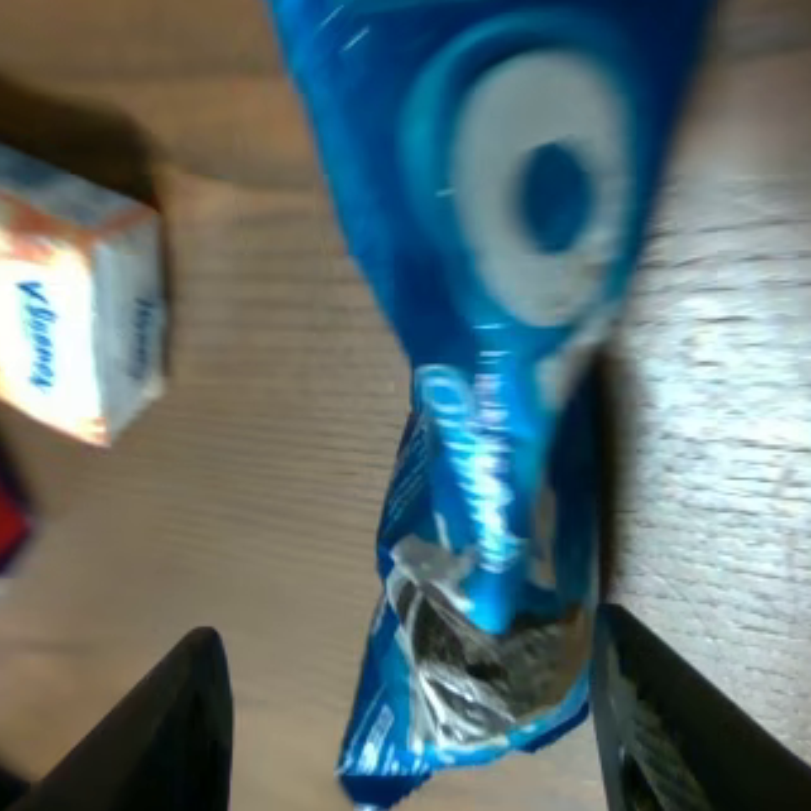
Relative to the hand, does the blue Oreo pack at (491,46) fall on the left or right?
1) right
2) left
1)
How should the TCP move vertically in its camera image, up or down, to point straight at the blue Oreo pack at (491,46)?
1) down
2) up
2)
what's the forward distance to the blue Oreo pack at (491,46) from the fingertips along the gripper's pointing direction
[centimetres]
1.5 cm
